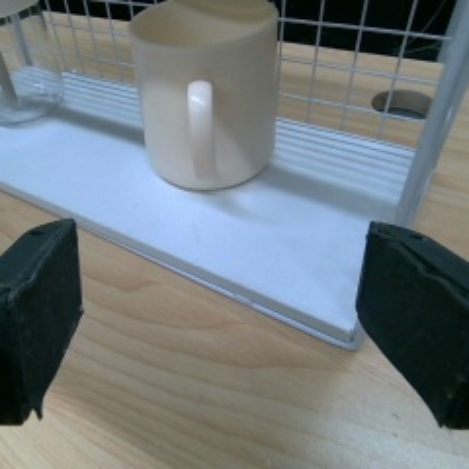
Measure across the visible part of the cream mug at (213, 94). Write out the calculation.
Physical span ≈ 7.5 cm
Edge pixels: (139, 94), (274, 94)
Span in the image = 274 - 139 = 135 px
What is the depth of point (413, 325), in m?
0.081
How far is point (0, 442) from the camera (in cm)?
18.8
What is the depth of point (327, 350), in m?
0.204
